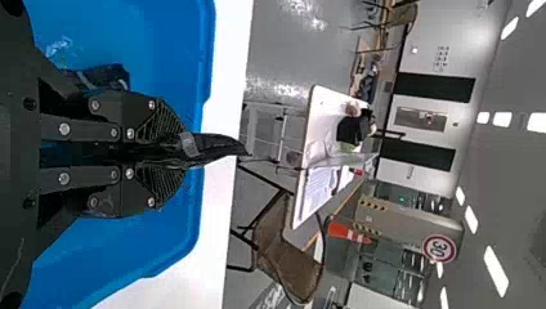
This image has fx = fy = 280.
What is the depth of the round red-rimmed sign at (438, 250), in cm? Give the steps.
Actual size ≈ 44.0 cm
Endpoints: (435, 261), (444, 236)
Size in pixels = √((444 - 435)² + (261 - 236)²) = 27 px
Distance = focal length · actual size / size in pixels = 280 · 44.0 / 27 = 456.3 cm
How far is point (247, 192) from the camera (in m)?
2.250
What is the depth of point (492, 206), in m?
5.110
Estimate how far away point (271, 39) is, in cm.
216.4
